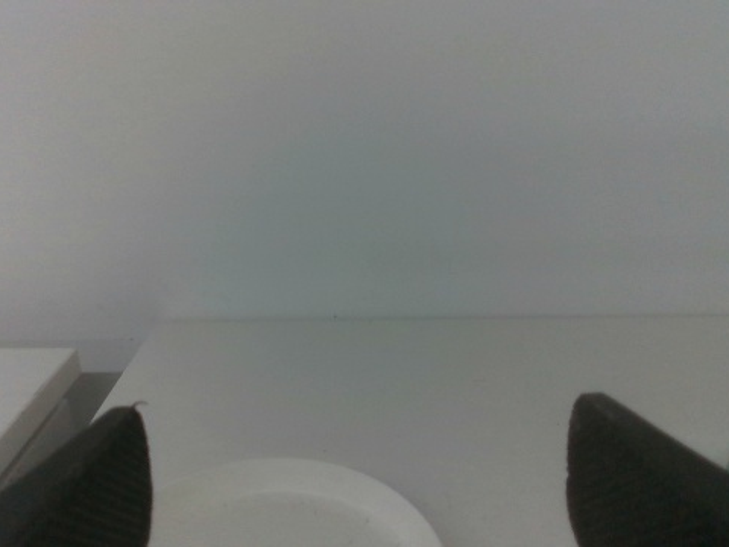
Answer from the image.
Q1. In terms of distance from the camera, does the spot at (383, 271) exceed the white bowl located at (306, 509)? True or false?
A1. True.

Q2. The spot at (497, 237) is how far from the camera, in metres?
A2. 0.638 metres.

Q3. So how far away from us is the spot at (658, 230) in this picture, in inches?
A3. Maybe 25.1 inches.

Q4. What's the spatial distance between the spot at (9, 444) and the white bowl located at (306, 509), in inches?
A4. Close to 9.2 inches.

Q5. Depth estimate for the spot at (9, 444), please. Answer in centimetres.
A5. 48.8 centimetres.

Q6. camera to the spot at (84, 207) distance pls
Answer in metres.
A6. Roughly 0.625 metres from the viewpoint.

